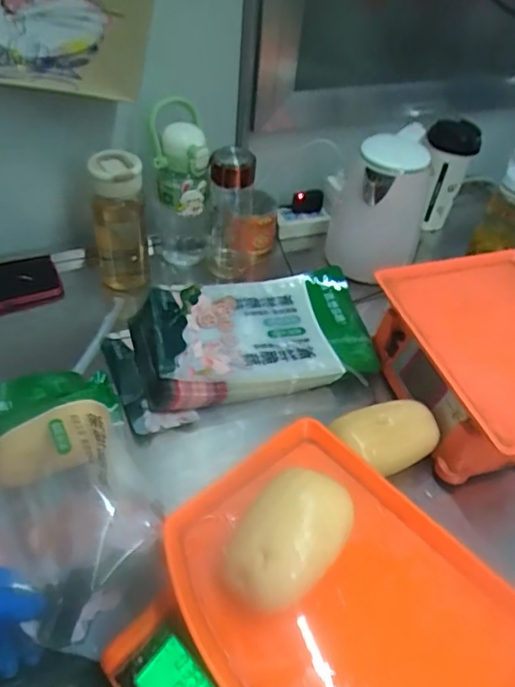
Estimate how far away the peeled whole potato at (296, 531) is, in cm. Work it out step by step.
Edge pixels: (335, 480), (242, 602)
Actual size ≈ 12.5 cm
Size in the image = sqrt((335 - 242)^2 + (602 - 480)^2) = 153 px
Focal length ≈ 550 px
Distance = focal length * actual size / size in the image = 550 * 12.5 / 153 = 44.9 cm
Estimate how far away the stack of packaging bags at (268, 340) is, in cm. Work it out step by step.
Edge pixels: (134, 357), (361, 317)
Actual size ≈ 32.9 cm
Size in the image = sqrt((361 - 134)^2 + (357 - 317)^2) = 230 px
Distance = focal length * actual size / size in the image = 550 * 32.9 / 230 = 78.7 cm
